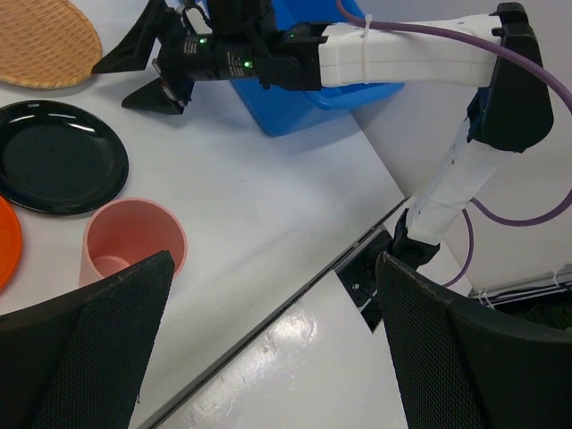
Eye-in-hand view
tool tip to the pink cup: 255 millimetres
the black plate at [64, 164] forward separation from the jaw tips along the approach axis: 223 millimetres
lateral correction for the black plate: left
